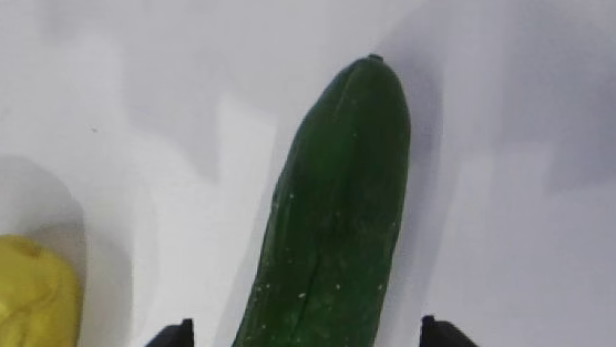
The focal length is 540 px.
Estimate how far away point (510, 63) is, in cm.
17.6
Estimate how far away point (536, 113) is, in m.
0.177
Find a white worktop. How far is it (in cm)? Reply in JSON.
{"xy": [550, 166], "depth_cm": 17.9}
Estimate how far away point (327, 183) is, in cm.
14.6
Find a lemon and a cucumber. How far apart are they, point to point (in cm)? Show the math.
Lemon: pixel (8, 343), depth ≈ 15.4 cm
Cucumber: pixel (317, 332), depth ≈ 14.9 cm
Offset in the image plane ≈ 8.7 cm
Depth offset = 15.4 − 14.9 = 0.5 cm
Straight-line distance = √(offset in the image plane² + depth offset²) = √(8.7² + 0.5²) = 8.7 cm
